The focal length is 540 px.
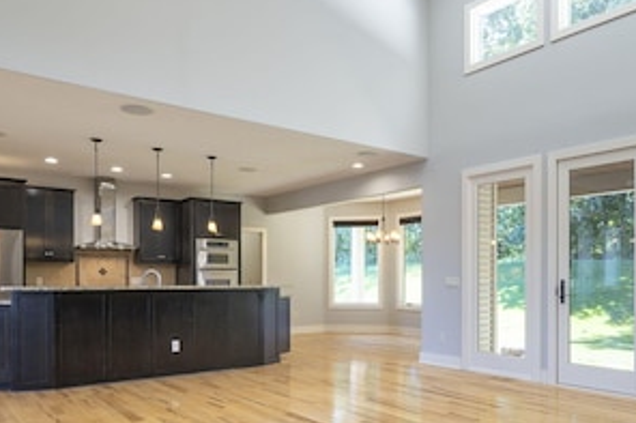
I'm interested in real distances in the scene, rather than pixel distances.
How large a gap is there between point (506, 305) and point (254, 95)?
354 cm

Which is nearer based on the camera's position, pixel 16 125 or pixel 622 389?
pixel 622 389

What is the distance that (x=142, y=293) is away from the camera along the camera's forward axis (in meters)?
6.00

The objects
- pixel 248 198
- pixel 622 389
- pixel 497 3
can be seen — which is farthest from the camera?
pixel 248 198

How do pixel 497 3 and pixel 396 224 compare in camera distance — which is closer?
pixel 497 3

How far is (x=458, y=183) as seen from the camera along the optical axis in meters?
6.63

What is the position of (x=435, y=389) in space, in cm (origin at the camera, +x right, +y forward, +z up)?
(116, 504, -178)

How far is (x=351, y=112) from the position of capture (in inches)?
252

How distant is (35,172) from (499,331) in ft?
22.8

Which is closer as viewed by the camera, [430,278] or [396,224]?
[430,278]

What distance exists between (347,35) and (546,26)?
2.13 meters

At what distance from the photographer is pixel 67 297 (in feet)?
18.1

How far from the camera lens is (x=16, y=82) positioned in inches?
186

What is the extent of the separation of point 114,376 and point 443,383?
3.53 m

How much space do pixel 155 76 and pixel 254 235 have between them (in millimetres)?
6024

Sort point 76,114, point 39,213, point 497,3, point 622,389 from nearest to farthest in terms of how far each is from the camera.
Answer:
1. point 622,389
2. point 76,114
3. point 497,3
4. point 39,213

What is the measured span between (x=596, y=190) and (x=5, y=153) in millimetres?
7043

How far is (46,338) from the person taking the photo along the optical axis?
5.35m

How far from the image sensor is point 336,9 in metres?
6.47

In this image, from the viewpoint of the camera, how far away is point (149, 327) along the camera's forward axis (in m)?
5.99

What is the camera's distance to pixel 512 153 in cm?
604

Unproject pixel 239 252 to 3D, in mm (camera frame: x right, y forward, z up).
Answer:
(-1397, 9784, -824)

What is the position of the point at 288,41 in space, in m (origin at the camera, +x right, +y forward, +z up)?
(-0.28, 6.04, 1.69)
